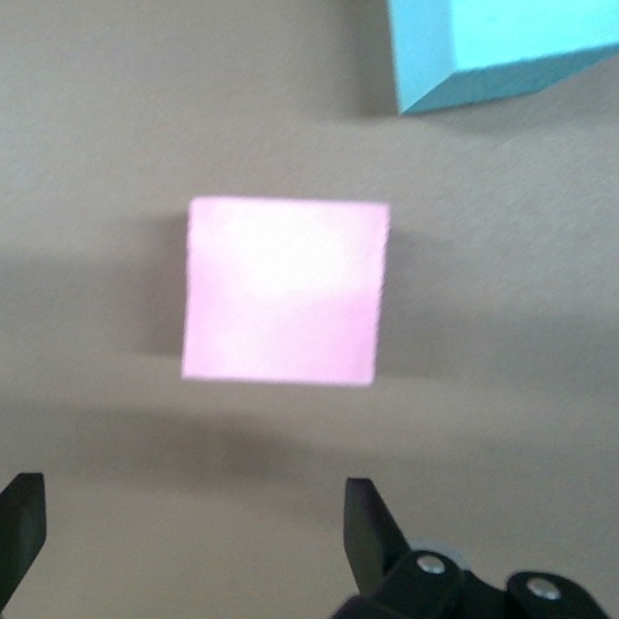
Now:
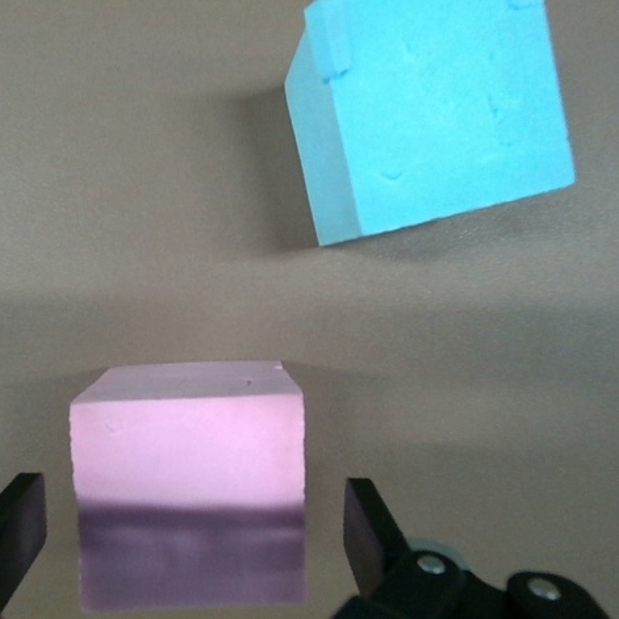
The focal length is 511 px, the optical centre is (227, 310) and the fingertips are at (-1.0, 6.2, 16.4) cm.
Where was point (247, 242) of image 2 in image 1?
[336, 104]
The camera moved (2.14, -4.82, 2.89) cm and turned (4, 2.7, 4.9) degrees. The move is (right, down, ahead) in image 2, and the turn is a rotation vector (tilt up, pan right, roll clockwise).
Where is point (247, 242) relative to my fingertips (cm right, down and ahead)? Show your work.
Match in image 1: (336, 104)
Lens distortion: small
Corrected for the turn = (336, 104) rotated by (-4, -2.7, -4.9) degrees = (293, 139)
Parallax in y = 139 − 242 = -103 px
Pixels from centre = 139 − 310 = -171 px
Depth = (focal length × move down − pixels from centre × move ahead) / parallax = (511 × (-4.82) − (-171) × 2.89) / (-103) = (-2463.02 − (-494.19)) / (-103) = -1968.83 / (-103) = 19.1 cm
Right of the camera = (x − centre x) × depth / focal length = (247 − 227) × 19.1 / 511 = 0.7 cm
Down from the camera = (y − centre y) × depth / focal length = (242 − 310) × 19.1 / 511 = -2.5 cm
From the fingertips = (right, down, depth) − fingertips = (0.7, -2.5, 19.1) − (-1.0, 6.2, 16.4) = (1.7, -8.7, 2.7) cm
Would closing now pinch that exact spot? no
